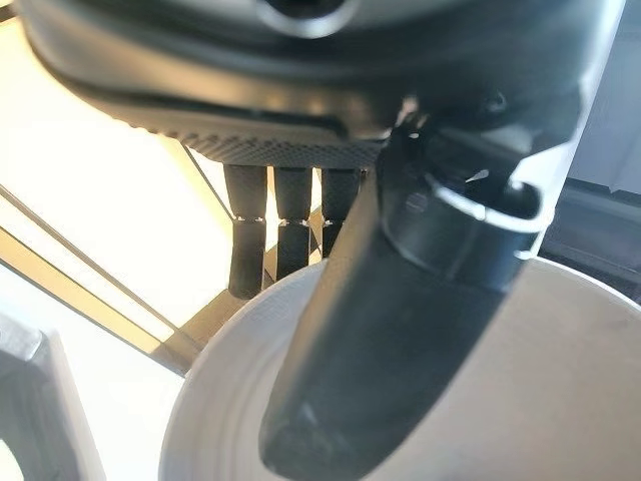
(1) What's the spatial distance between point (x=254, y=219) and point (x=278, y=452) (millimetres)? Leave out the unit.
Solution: 83
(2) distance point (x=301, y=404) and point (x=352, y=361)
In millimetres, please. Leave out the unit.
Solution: 21
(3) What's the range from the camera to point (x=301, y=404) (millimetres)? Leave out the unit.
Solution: 77
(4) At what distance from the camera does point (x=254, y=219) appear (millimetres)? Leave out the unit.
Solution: 128
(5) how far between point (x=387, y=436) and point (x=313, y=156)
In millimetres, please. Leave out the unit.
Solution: 70
